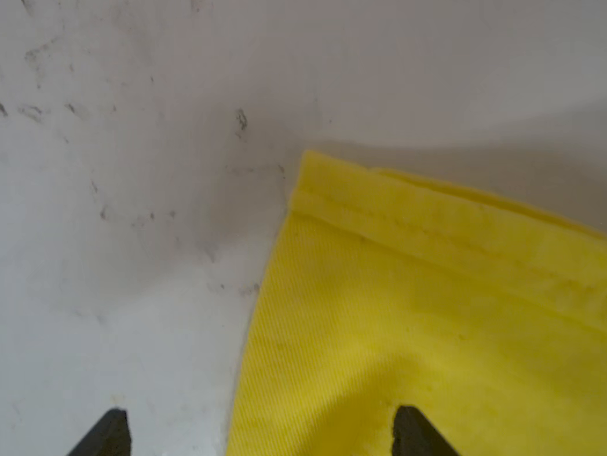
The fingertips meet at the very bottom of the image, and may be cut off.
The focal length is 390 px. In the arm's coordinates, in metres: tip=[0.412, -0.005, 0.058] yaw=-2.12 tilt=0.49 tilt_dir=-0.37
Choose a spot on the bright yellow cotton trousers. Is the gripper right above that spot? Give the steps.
Bright yellow cotton trousers: at (604, 376)
Spot straight below the gripper: (266, 371)
Gap right in the picture ≈ 0.105 m
Gap up in the picture ≈ 0.005 m
Picture right, in the arm's axes = (cos(yaw), sin(yaw)) = (cos(-2.12), sin(-2.12)) = (-0.522, -0.853)
Picture up, in the arm's axes = (-sin(yaw), cos(yaw)) = (0.853, -0.522)
Move = gap right · picture right + gap up · picture up = 0.105 · (-0.522, -0.853) + 0.005 · (0.853, -0.522) = (-0.051, -0.092) m
New position = tip + move = (0.412, -0.005) + (-0.051, -0.092) = (0.361, -0.097) m
Length of the move = √((-0.051)² + (-0.092)²) = 0.105 m
Lined up (within 0.02 m)? 0.105 ≥ 0.02, so no
